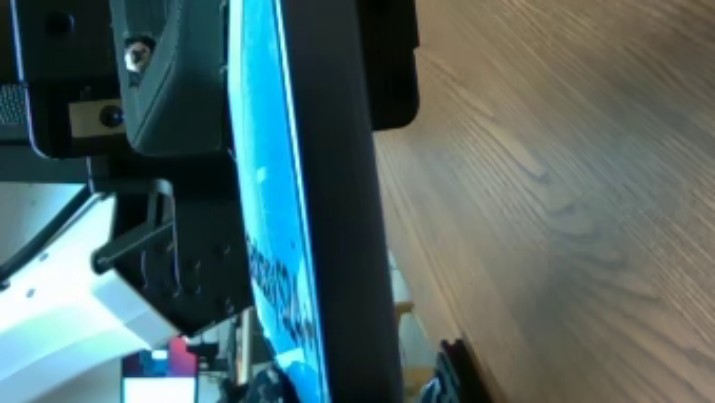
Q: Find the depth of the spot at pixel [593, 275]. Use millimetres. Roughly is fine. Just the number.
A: 426
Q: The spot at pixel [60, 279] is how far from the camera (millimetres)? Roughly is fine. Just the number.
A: 289
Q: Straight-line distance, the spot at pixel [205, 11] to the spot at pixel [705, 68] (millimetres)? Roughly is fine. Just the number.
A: 289
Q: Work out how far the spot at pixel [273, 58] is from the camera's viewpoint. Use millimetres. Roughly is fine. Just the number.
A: 64
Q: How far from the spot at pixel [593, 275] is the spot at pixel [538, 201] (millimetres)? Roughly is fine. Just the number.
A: 77
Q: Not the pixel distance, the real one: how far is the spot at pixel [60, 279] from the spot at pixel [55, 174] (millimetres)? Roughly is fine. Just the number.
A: 59
